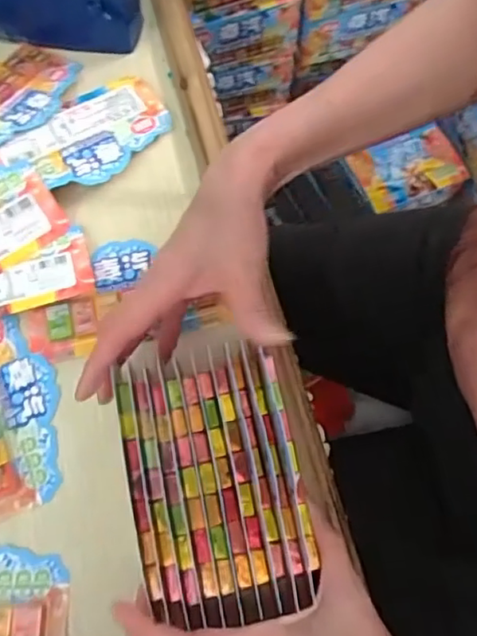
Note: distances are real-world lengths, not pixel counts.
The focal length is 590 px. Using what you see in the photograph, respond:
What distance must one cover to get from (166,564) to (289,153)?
24.0cm

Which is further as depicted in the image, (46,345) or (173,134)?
(173,134)

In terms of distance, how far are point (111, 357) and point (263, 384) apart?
94 millimetres

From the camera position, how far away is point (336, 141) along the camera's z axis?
1.153 ft

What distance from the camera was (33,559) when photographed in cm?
35.8

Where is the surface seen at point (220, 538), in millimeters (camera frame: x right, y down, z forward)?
(-11, 121, 335)

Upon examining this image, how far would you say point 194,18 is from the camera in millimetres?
643

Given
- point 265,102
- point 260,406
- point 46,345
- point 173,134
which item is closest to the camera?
point 260,406

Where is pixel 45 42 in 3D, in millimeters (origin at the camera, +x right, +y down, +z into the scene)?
(-170, -243, 490)

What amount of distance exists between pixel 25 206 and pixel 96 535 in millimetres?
229

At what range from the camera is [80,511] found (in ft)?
1.21

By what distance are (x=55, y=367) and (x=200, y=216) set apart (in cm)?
15.2

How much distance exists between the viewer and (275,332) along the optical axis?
30.0cm

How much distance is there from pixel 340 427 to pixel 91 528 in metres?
0.36

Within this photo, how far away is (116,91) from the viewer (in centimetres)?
46.3

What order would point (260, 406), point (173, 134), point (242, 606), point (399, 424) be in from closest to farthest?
point (242, 606), point (260, 406), point (173, 134), point (399, 424)

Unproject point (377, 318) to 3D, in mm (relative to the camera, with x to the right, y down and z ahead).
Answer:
(123, -1, 539)

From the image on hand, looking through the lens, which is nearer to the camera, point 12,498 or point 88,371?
point 88,371

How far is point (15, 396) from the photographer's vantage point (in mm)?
390

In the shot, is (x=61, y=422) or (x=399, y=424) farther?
(x=399, y=424)

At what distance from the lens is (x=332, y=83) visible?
0.34 meters

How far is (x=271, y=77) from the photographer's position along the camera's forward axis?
2.521 ft

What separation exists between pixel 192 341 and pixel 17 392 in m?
0.12
